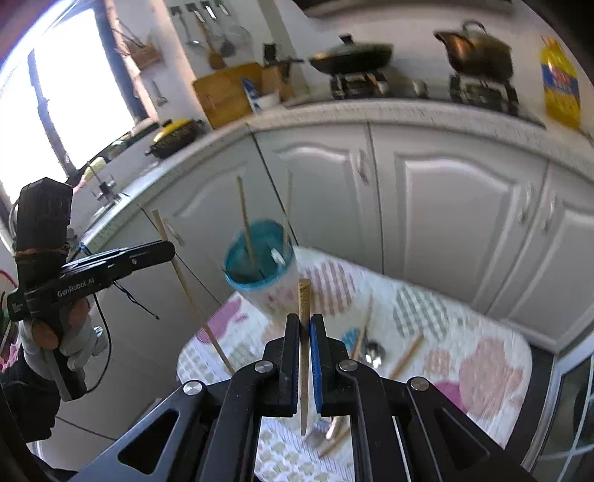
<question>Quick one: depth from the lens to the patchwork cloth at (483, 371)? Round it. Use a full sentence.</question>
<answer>The z-distance from the camera to the patchwork cloth at (483, 371) is 23 cm.</answer>
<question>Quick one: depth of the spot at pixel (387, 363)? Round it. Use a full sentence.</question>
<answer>The z-distance from the camera to the spot at pixel (387, 363) is 30 cm.</answer>
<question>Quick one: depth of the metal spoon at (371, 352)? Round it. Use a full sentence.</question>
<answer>The z-distance from the camera to the metal spoon at (371, 352) is 30 cm.</answer>
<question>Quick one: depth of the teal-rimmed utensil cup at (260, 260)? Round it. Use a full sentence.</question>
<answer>The z-distance from the camera to the teal-rimmed utensil cup at (260, 260) is 40 cm.</answer>
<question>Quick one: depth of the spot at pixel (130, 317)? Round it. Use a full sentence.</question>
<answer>The z-distance from the camera to the spot at pixel (130, 317) is 58 cm.</answer>
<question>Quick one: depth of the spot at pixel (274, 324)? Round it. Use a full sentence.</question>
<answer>The z-distance from the camera to the spot at pixel (274, 324) is 41 cm.</answer>
